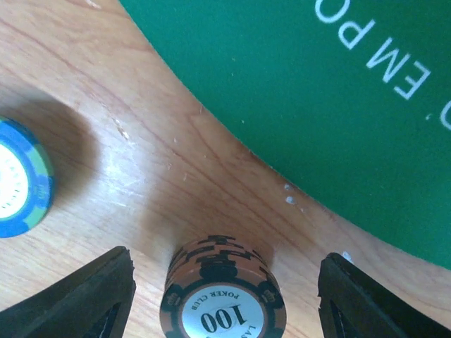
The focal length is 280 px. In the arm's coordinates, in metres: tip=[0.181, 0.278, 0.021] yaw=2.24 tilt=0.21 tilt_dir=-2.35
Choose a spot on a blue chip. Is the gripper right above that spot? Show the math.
Blue chip: at (25, 165)
Going straight down, the gripper lands at: (228, 266)
Error right in the picture ~ -0.062 m
Error up in the picture ~ 0.036 m
Picture right, in the arm's axes = (cos(yaw), sin(yaw)) = (cos(2.24), sin(2.24)) = (-0.620, 0.784)
Picture up, in the arm's axes = (-sin(yaw), cos(yaw)) = (-0.784, -0.620)
Move = error right * picture right + error up * picture up = -0.062 * (-0.620, 0.784) + 0.036 * (-0.784, -0.620) = (0.010, -0.071) m
Goal = tip + move = (0.181, 0.278) + (0.010, -0.071) = (0.191, 0.207) m
Length of the move = sqrt(0.010**2 + (-0.071)**2) = 0.072 m
Lined up (within 0.02 m)? 0.072 >= 0.02, so no
